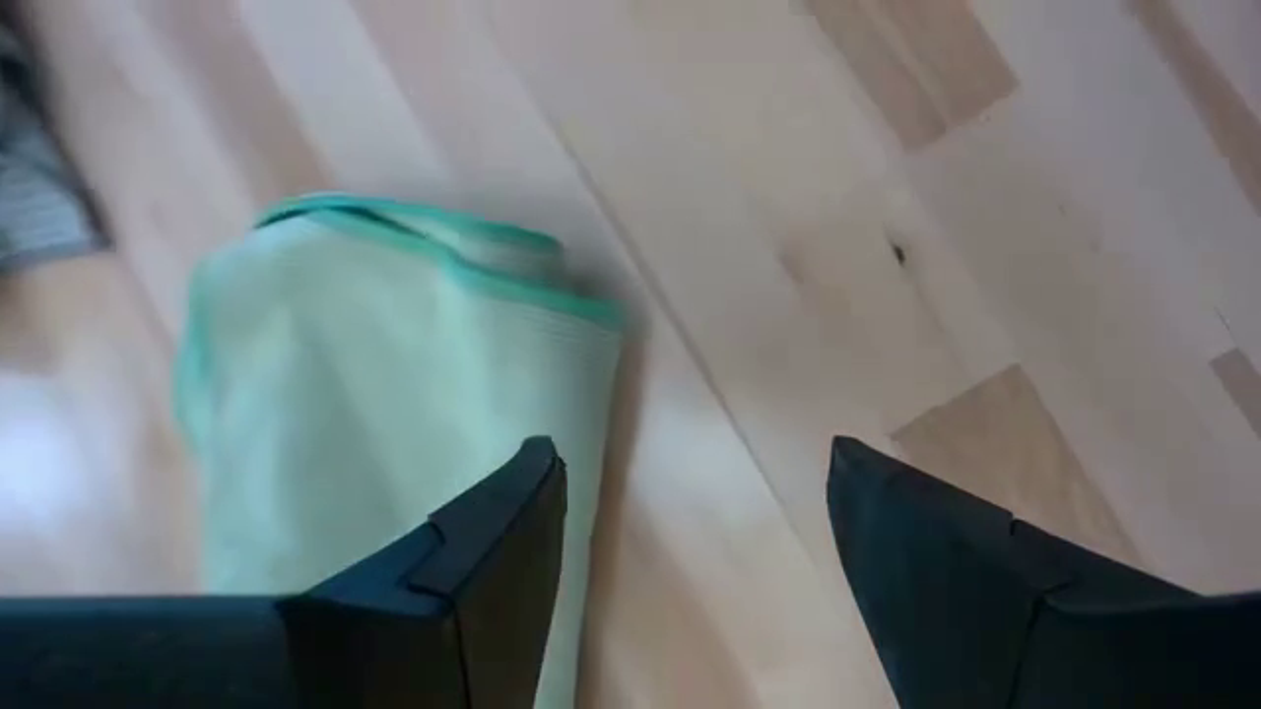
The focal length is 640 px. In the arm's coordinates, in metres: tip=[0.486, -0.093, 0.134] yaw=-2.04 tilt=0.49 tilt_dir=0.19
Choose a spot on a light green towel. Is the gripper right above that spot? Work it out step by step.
Light green towel: at (375, 375)
Spot straight below the gripper: (772, 427)
Error right in the picture ≈ -0.128 m
Error up in the picture ≈ 0.018 m
Picture right, in the arm's axes = (cos(yaw), sin(yaw)) = (cos(-2.04), sin(-2.04)) = (-0.452, -0.892)
Picture up, in the arm's axes = (-sin(yaw), cos(yaw)) = (0.892, -0.452)
Move = error right · picture right + error up · picture up = -0.128 · (-0.452, -0.892) + 0.018 · (0.892, -0.452) = (0.074, 0.106) m
New position = tip + move = (0.486, -0.093) + (0.074, 0.106) = (0.560, 0.013) m
Length of the move = √(0.074² + 0.106²) = 0.129 m
Lined up (within 0.02 m)? 0.129 ≥ 0.02, so no
